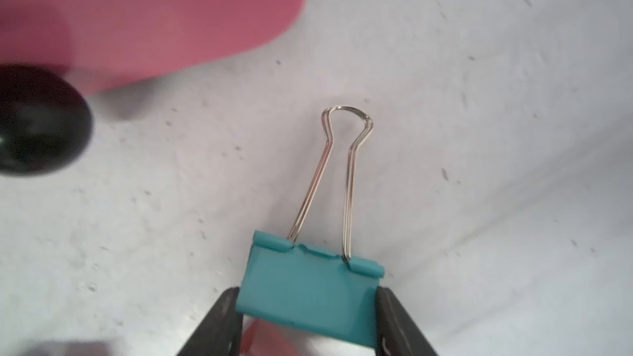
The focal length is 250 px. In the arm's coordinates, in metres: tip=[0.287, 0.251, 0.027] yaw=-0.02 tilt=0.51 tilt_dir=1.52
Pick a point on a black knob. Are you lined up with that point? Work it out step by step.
Black knob: pixel (23, 114)
Spot straight below the gripper: (309, 291)
Offset right in the picture ≈ -0.074 m
Offset up in the picture ≈ 0.060 m
Picture right, in the arm's axes = (cos(yaw), sin(yaw)) = (cos(-0.02), sin(-0.02)) = (1.000, -0.020)
Picture up, in the arm's axes = (-sin(yaw), cos(yaw)) = (0.020, 1.000)
Move = offset right × picture right + offset up × picture up = -0.074 × (1.000, -0.020) + 0.060 × (0.020, 1.000) = (-0.073, 0.061) m
Goal = tip + move = (0.287, 0.251) + (-0.073, 0.061) = (0.214, 0.312) m
Length of the move = √((-0.073)² + 0.061²) = 0.095 m
Lined up (within 0.02 m)? 0.095 ≥ 0.02, so no
